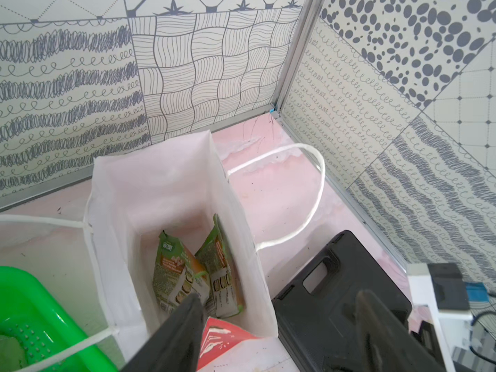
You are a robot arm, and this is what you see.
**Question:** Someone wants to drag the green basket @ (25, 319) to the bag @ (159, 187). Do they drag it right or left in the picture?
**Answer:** right

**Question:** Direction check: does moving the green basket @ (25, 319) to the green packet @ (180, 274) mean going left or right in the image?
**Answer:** right

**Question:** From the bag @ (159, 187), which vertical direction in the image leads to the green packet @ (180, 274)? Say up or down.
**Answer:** down

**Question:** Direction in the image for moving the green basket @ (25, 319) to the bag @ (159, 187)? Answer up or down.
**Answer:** up

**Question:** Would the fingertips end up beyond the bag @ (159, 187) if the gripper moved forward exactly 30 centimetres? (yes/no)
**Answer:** Yes

